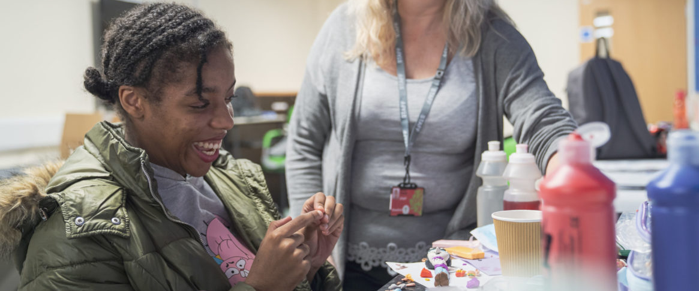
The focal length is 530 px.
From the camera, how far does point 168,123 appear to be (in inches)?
40.2

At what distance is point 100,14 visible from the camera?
455 centimetres

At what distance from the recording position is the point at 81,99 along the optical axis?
14.9 feet

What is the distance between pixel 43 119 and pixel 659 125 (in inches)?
172

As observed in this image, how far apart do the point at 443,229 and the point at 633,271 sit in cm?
79

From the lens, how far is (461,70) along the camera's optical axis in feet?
4.71

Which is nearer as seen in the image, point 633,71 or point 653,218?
point 653,218

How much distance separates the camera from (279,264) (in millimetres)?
879

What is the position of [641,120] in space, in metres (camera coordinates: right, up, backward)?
(1.44, 0.12, -2.62)

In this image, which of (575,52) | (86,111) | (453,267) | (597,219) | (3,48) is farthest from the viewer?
(575,52)

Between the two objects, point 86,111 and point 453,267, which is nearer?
point 453,267

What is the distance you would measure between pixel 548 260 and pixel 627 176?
181cm

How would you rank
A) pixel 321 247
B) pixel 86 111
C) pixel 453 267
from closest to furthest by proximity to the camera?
1. pixel 453 267
2. pixel 321 247
3. pixel 86 111

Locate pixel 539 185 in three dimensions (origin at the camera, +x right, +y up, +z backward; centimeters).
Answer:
(19, -4, -54)

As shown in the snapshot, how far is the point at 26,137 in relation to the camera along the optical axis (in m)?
3.96

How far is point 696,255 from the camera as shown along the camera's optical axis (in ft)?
1.61

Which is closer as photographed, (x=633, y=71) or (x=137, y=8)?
(x=137, y=8)

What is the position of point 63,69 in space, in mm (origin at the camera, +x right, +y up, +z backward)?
(-2301, 613, -4289)

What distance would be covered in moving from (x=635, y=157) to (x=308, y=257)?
2190 mm

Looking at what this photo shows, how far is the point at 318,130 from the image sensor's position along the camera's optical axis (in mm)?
1582

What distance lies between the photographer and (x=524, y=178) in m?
1.06

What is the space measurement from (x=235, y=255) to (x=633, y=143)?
2287mm

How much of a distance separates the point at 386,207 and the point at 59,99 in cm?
382
